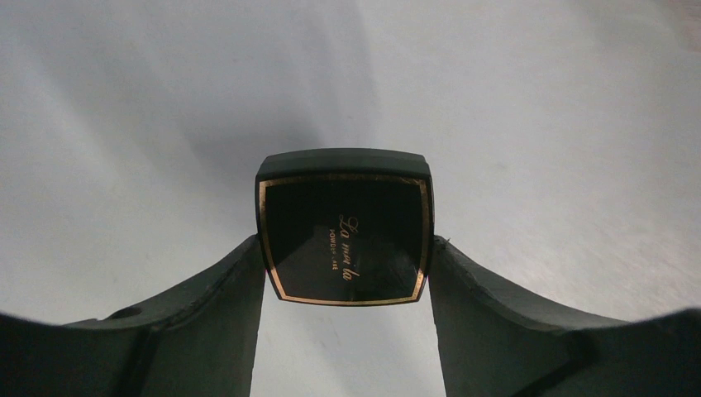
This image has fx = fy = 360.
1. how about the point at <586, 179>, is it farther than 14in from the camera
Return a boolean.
false
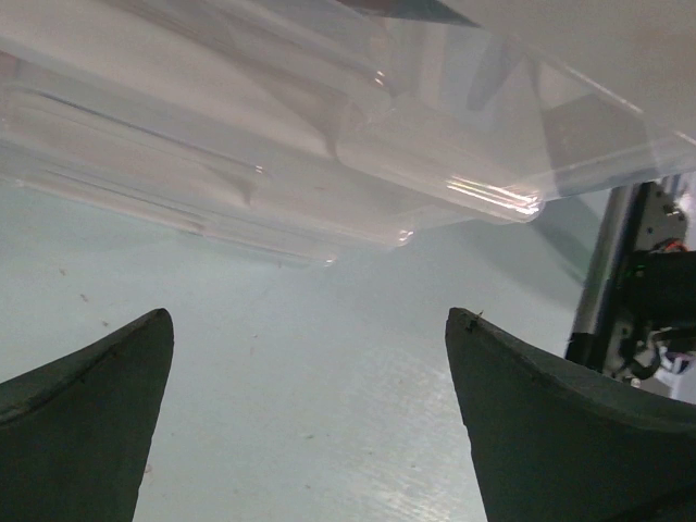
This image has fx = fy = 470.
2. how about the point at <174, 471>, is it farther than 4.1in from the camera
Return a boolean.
true
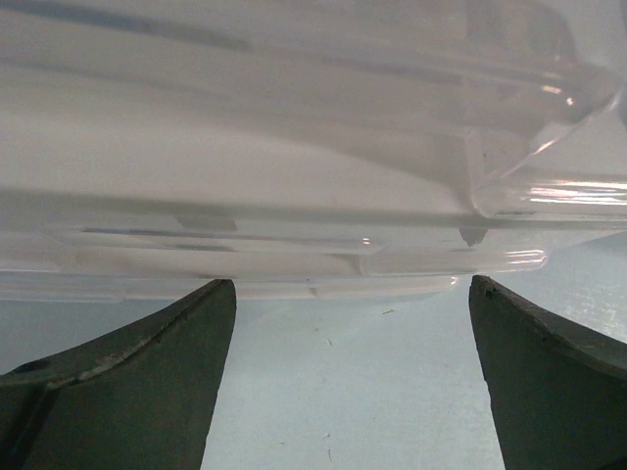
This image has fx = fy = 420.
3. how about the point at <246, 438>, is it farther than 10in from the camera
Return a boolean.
false
